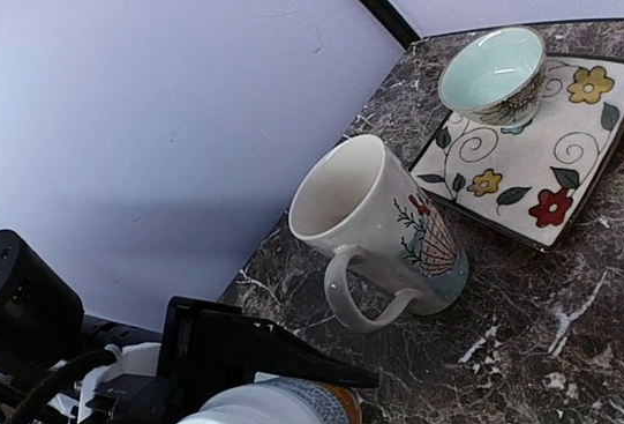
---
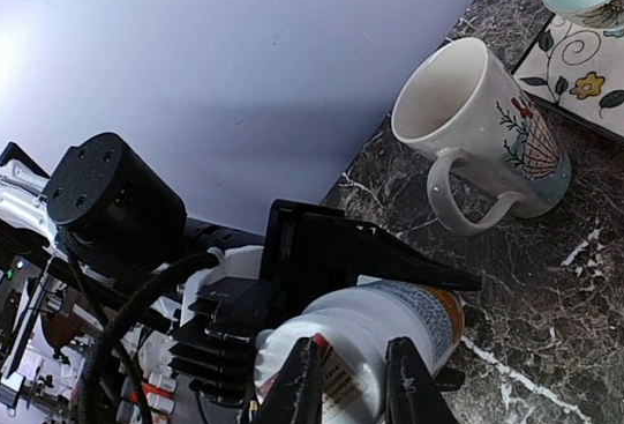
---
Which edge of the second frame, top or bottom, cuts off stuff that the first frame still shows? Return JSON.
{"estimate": "top"}
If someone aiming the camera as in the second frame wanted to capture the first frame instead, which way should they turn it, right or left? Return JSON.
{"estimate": "right"}
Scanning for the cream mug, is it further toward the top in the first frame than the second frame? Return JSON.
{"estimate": "no"}
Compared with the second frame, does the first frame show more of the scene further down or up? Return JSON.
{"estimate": "up"}
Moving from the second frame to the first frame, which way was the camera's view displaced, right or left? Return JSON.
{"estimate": "right"}
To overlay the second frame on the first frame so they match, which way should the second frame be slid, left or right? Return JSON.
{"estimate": "left"}
